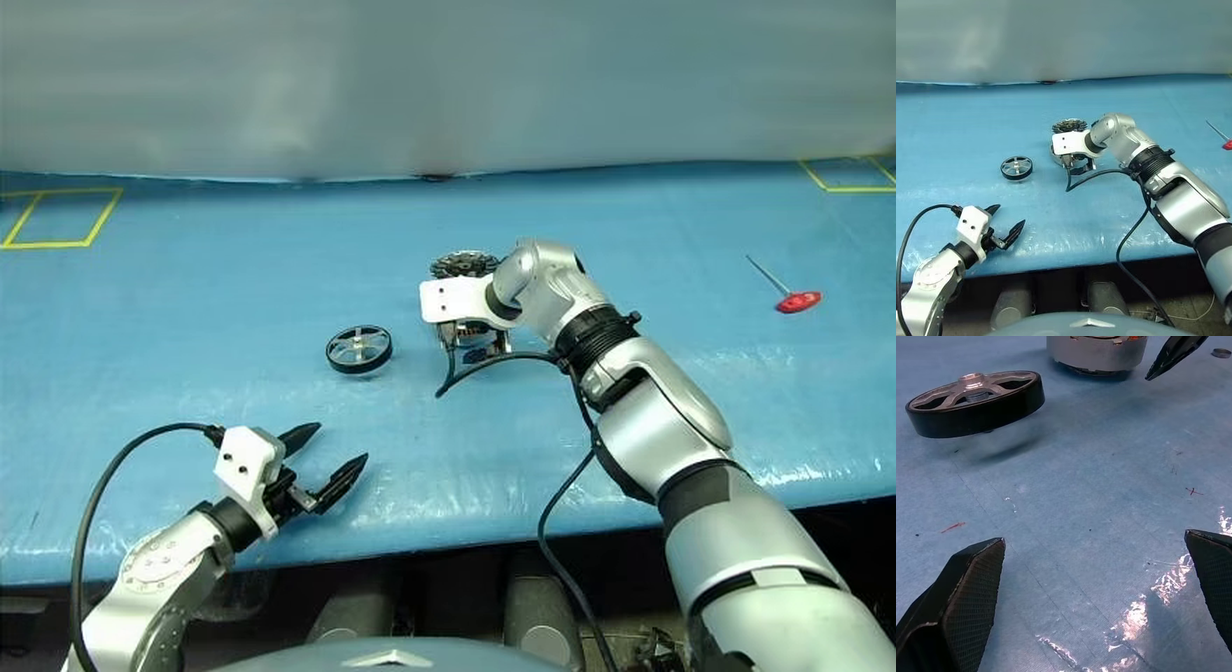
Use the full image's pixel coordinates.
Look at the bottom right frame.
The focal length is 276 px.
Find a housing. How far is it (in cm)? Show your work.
Position in the image: (1097, 351)
Opposite edges: (1050, 356), (1142, 356)
Size in pixels = 1142 - 1050 = 92 px
Physical size: about 8.3 cm
Distance from the camera = focal length * physical size / size in pixels = 276 * 8.3 / 92 = 24.9 cm
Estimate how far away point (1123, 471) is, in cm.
16.6
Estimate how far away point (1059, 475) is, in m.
0.161
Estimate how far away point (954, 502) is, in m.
0.142
